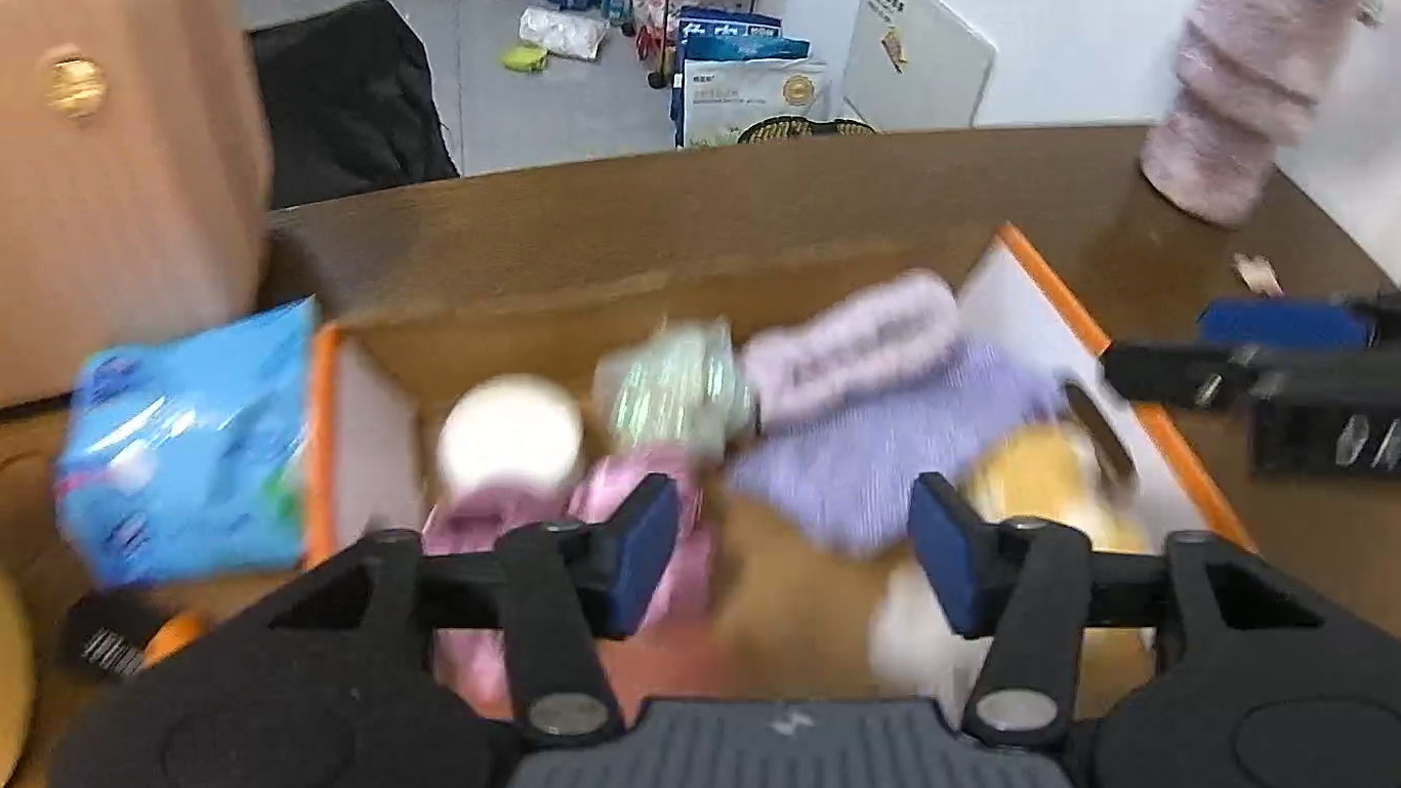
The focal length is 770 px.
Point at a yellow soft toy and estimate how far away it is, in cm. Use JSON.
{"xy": [1046, 491], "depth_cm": 28.7}
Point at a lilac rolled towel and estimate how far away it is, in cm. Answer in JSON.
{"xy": [852, 337], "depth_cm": 32.5}
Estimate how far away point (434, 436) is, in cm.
31.2
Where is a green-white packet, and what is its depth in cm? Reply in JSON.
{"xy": [677, 388], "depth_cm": 29.6}
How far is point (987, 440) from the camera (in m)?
0.309
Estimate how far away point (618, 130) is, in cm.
182.0
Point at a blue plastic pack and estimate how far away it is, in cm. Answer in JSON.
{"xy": [186, 450], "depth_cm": 22.1}
